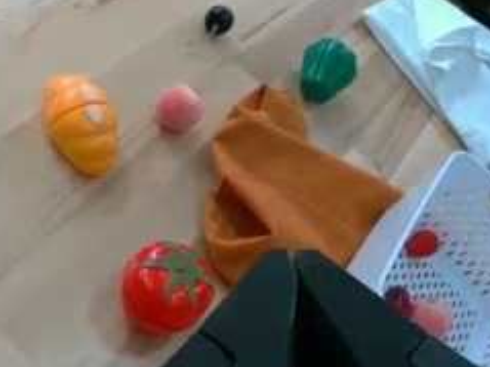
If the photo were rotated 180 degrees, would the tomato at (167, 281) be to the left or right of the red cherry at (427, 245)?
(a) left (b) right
b
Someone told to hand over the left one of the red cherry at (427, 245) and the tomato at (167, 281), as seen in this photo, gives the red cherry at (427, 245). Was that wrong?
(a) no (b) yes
b
